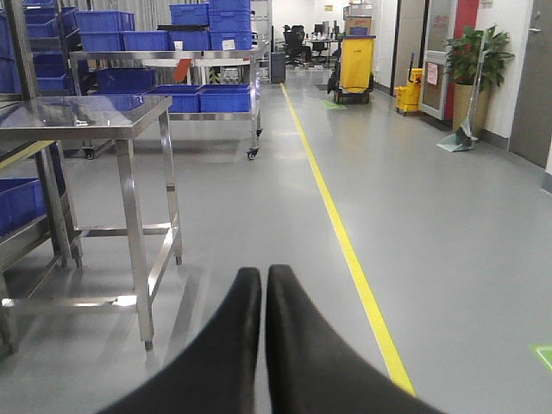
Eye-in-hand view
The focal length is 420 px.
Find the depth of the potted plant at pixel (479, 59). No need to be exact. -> 365 cm
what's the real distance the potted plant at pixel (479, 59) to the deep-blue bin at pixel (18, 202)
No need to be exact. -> 357 cm
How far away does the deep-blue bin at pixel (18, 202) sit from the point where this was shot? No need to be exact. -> 179 cm
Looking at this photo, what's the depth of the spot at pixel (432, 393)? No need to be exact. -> 127 cm
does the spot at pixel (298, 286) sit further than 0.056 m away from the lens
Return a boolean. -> true
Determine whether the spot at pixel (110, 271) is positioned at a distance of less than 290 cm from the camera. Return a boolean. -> true
